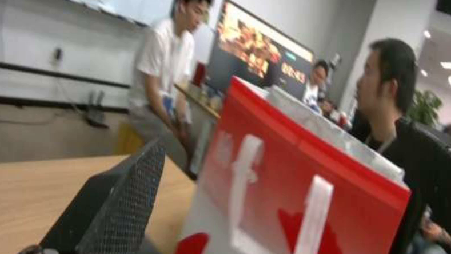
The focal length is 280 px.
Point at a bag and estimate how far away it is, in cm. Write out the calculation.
Pixel: (292, 223)
Edges: (197, 187), (387, 251)
Span in the image = sqrt((387 - 197)^2 + (251 - 187)^2) = 200 px
Physical span: about 29.2 cm
Distance = focal length * physical span / span in the image = 280 * 29.2 / 200 = 40.9 cm
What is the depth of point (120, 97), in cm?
286.5
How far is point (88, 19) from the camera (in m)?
2.371
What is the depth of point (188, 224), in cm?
48.4
